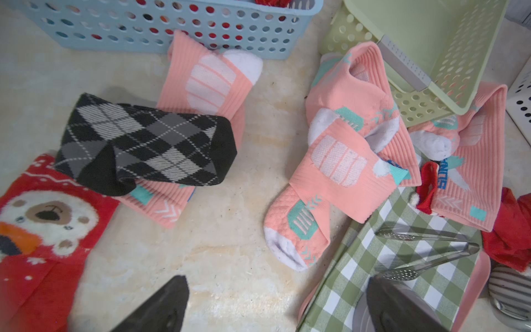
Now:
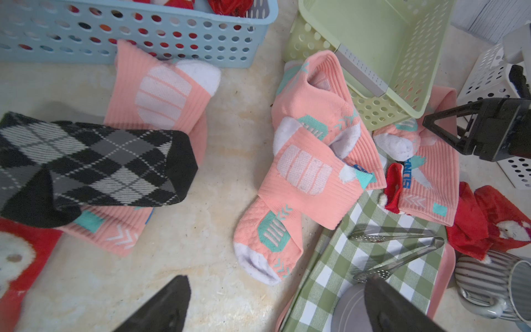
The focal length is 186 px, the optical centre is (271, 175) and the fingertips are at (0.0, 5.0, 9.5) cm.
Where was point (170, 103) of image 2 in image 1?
[215, 90]
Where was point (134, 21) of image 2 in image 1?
[190, 13]
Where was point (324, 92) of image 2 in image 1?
[365, 84]
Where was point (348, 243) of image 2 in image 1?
[375, 239]
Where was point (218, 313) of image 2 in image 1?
[246, 292]
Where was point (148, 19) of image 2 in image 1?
[203, 10]
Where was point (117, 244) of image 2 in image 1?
[163, 216]
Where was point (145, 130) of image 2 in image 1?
[193, 114]
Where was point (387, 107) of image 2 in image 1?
[427, 103]
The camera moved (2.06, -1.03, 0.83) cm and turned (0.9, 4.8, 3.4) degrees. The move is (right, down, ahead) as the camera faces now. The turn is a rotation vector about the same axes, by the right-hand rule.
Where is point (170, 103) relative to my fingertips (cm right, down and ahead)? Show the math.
In image 1: (215, 90)
Lens distortion: small
Corrected for the turn = (215, 90) rotated by (-0.9, -4.8, -3.4) degrees = (193, 95)
Parallax in x = 193 − 170 = 23 px
Pixels from centre = 193 − 271 = -78 px
Depth = (focal length × move right − pixels from centre × move ahead) / parallax = (186 × 2.06 − (-78) × 0.83) / 23 = (383.16 − (-64.74)) / 23 = 447.9 / 23 = 19.5 cm
Right of the camera ≈ -10.7 cm
Down from the camera ≈ -7.2 cm
From the fingertips = (right, down, depth) − fingertips = (-10.7, -7.2, 19.5) − (0.0, 5.0, 9.5) = (-10.7, -12.2, 10.0) cm
Between the fingers? no
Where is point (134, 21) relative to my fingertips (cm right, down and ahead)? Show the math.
In image 1: (190, 13)
Lens distortion: small
Corrected for the turn = (190, 13) rotated by (-0.9, -4.8, -3.4) degrees = (162, 17)
Parallax in x = 162 − 134 = 28 px
Pixels from centre = 162 − 271 = -109 px
Depth = (focal length × move right − pixels from centre × move ahead) / parallax = (186 × 2.06 − (-109) × 0.83) / 28 = (383.16 − (-90.47)) / 28 = 473.63 / 28 = 16.9 cm
Right of the camera ≈ -12.5 cm
Down from the camera ≈ -13.1 cm
From the fingertips = (right, down, depth) − fingertips = (-12.5, -13.1, 16.9) − (0.0, 5.0, 9.5) = (-12.5, -18.1, 7.4) cm
Between the fingers? no
